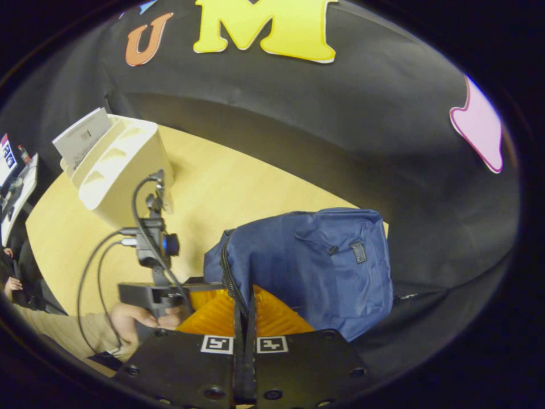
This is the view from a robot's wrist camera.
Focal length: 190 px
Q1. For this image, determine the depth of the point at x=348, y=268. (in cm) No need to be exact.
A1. Depth: 31 centimeters.

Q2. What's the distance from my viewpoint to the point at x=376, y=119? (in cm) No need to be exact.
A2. Looks like 26 centimeters.

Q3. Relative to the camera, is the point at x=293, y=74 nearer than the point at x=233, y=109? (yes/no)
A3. Yes.

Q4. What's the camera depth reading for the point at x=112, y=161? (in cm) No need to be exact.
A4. Approximately 27 centimeters.

